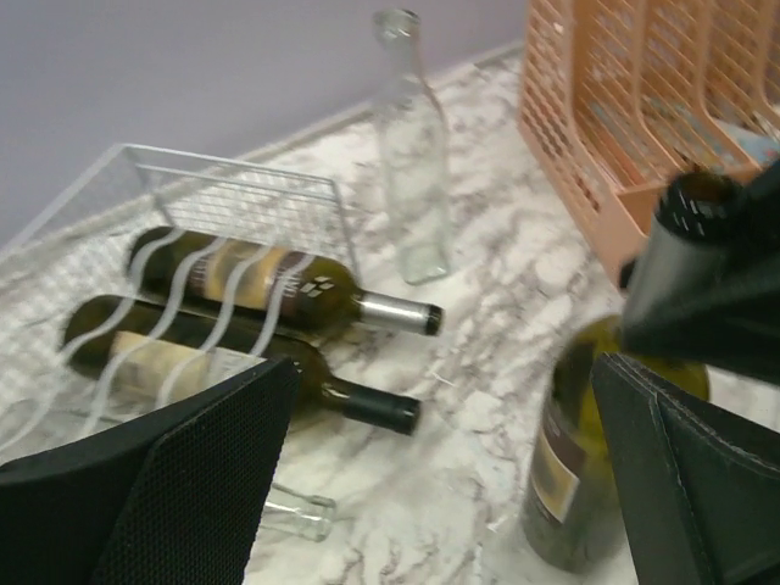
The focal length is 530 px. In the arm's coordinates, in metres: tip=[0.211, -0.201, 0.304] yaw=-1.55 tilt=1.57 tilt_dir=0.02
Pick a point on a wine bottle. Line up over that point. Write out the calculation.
Wine bottle: pixel (323, 299)
Where the gripper would land: below the image
Gap right in the image ≈ -0.116 m
Gap up in the image ≈ 0.216 m
Image right, in the arm's axes = (cos(yaw), sin(yaw)) = (cos(-1.55), sin(-1.55)) = (0.021, -1.000)
Image up, in the arm's axes = (-sin(yaw), cos(yaw)) = (1.000, 0.021)
Move = gap right × image right + gap up × image up = -0.116 × (0.021, -1.000) + 0.216 × (1.000, 0.021) = (0.214, 0.121) m
Goal = tip + move = (0.211, -0.201) + (0.214, 0.121) = (0.425, -0.080) m
Distance to move = √(0.214² + 0.121²) = 0.246 m
Lined up before the move (within 0.02 m)? 0.246 ≥ 0.02, so no
